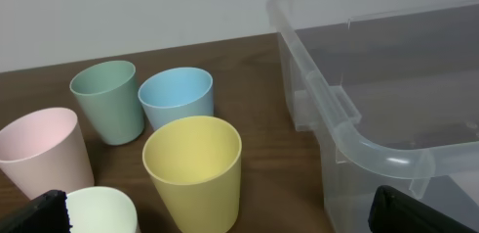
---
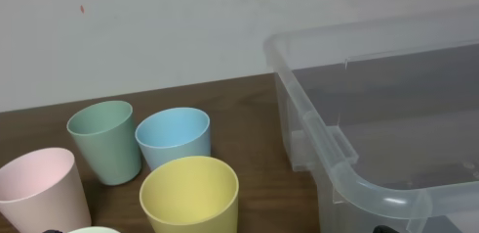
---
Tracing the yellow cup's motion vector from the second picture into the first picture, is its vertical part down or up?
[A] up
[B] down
[A]
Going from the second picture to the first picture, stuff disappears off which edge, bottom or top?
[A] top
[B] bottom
[A]
